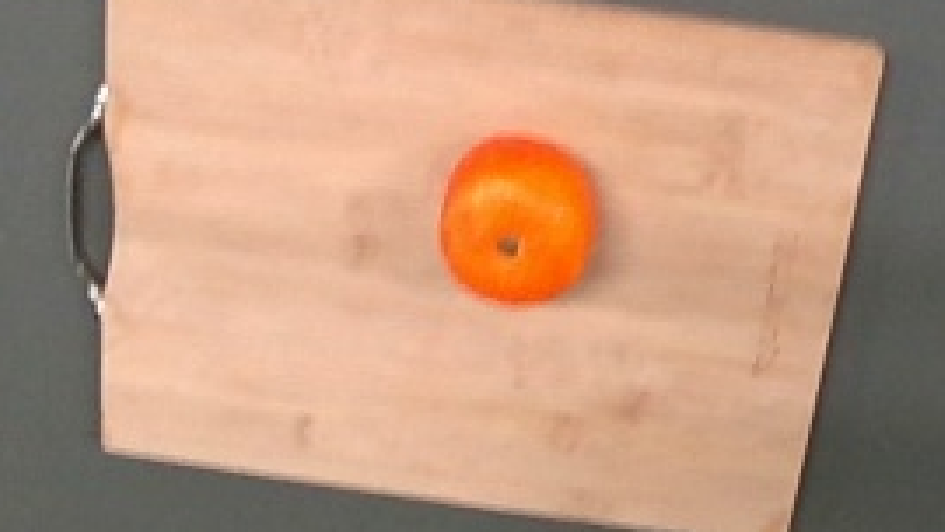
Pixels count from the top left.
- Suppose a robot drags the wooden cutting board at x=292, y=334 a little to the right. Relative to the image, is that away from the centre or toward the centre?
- Toward the centre.
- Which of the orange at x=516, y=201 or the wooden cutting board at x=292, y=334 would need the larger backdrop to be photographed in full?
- The wooden cutting board.
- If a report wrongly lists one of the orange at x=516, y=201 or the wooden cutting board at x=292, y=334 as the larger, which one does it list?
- The orange.
